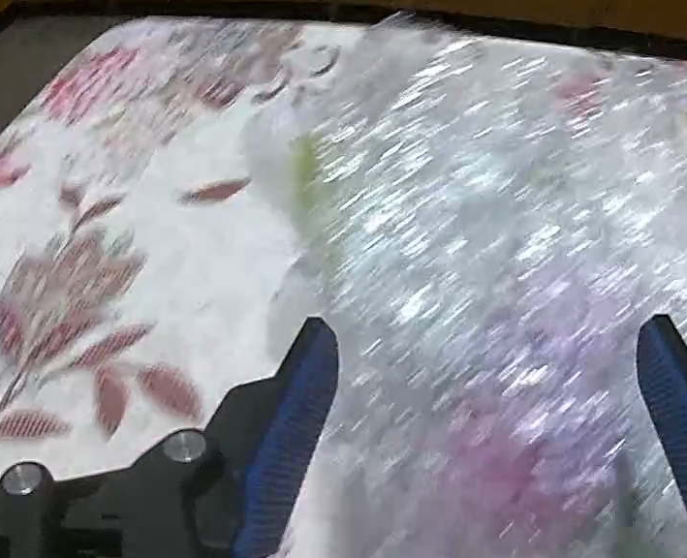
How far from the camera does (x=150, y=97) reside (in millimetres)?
360

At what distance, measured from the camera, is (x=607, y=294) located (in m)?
0.156

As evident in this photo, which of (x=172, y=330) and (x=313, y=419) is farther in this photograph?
(x=172, y=330)

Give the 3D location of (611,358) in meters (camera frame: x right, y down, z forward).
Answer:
(0.072, 0.024, 0.151)

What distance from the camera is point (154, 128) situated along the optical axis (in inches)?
13.25

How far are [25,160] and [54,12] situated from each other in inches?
71.06

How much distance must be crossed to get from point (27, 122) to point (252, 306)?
23.0cm

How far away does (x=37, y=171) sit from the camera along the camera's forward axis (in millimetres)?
311

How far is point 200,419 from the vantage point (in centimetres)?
20.9

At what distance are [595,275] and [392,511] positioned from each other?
0.316 ft

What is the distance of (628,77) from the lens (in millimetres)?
366

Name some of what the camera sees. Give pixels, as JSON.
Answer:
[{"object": "bubble wrap", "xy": [494, 288]}]

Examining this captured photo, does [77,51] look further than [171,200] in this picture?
Yes

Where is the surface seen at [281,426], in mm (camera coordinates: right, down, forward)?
(-10, 23, 90)

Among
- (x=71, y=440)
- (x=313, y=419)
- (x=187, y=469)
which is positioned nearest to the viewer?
(x=187, y=469)

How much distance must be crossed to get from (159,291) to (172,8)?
166.8cm

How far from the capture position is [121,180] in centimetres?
30.4

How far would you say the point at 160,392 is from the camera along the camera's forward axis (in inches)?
8.54
